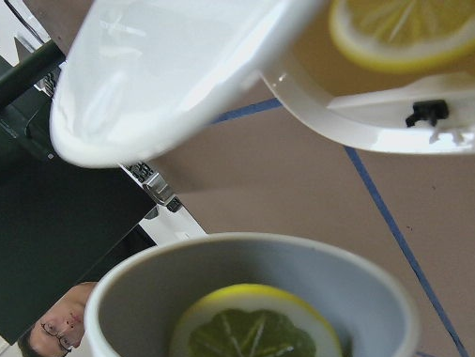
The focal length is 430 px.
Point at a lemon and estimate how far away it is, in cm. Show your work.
Location: (251, 342)
Edges: (171, 341), (339, 341)
Span in pixels = 339 - 171 = 168 px
True span ~ 5.1 cm
Depth = focal length * true span / span in pixels = 430 * 5.1 / 168 = 13.1 cm
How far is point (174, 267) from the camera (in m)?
0.143
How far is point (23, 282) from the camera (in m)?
0.654
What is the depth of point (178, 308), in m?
0.143
